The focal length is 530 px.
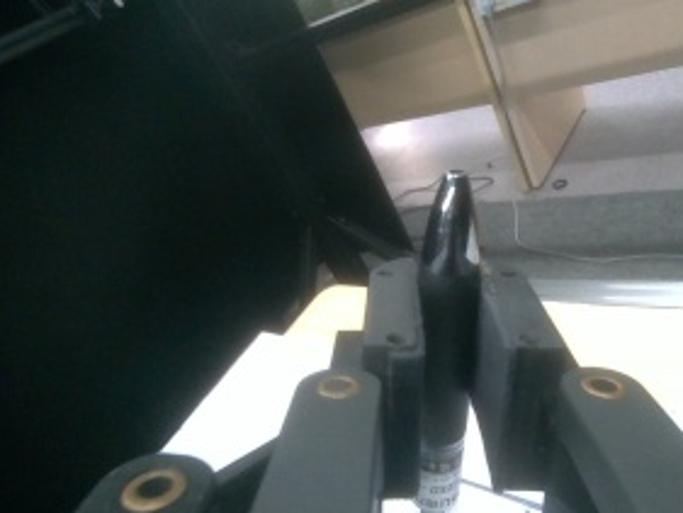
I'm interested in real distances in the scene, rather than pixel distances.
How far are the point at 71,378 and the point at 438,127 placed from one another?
1.980 m

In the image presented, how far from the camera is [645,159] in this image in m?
1.604

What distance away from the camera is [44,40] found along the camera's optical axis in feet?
3.736

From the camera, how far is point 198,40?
4.222 ft

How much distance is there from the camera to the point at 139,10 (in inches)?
49.71

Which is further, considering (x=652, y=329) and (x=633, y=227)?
(x=633, y=227)

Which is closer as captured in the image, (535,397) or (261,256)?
(535,397)

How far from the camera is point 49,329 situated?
3.730ft

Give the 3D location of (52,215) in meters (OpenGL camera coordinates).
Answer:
(-0.590, 0.084, -1.146)

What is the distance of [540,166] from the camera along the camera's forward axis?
1790mm

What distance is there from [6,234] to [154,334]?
0.366m

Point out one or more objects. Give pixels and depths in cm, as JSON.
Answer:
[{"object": "black pen", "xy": [443, 339], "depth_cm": 9.5}]

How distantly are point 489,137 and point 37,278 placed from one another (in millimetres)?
1758

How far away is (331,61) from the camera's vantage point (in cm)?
186.4

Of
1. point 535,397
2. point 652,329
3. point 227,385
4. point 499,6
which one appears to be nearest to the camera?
point 535,397

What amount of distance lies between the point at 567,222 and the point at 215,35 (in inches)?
44.45

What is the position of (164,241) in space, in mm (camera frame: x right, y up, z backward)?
(-418, 34, -1305)

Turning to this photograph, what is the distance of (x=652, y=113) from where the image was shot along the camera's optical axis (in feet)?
5.886
